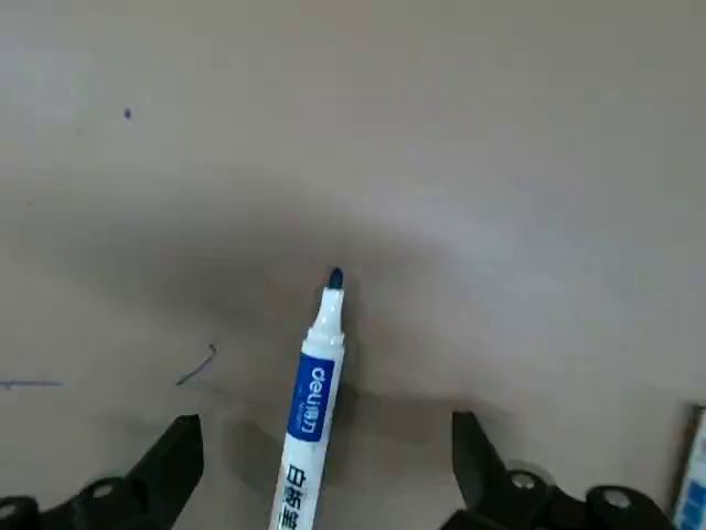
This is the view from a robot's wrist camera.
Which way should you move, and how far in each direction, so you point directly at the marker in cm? 0.5 cm left, 1.5 cm up
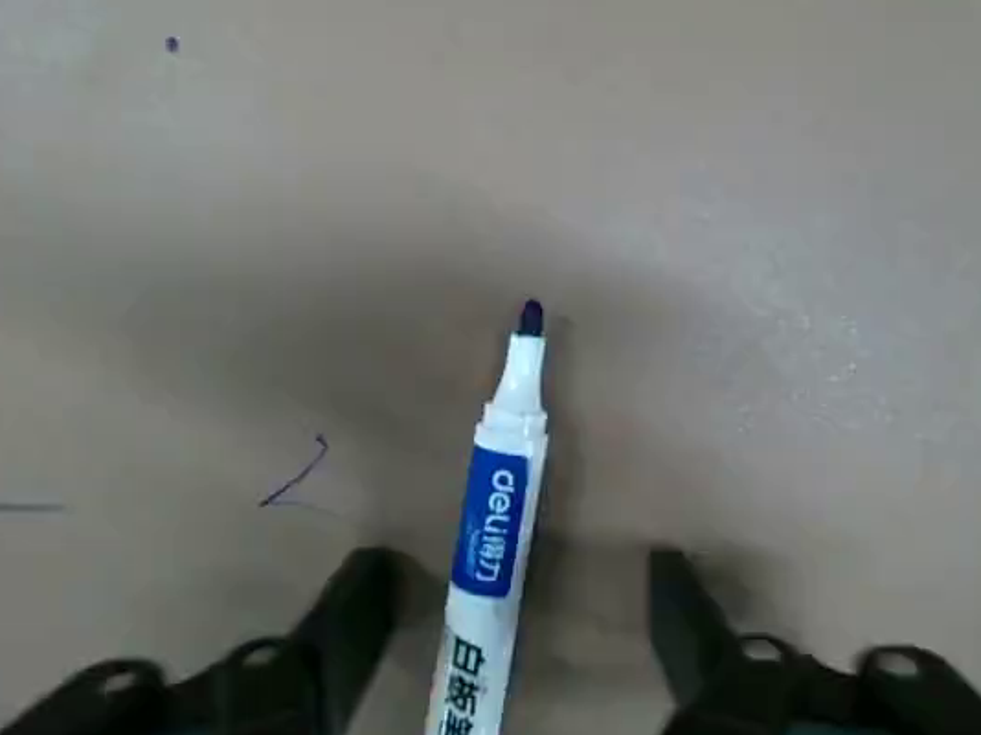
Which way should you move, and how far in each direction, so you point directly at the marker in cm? 0.5 cm left, 1.7 cm up
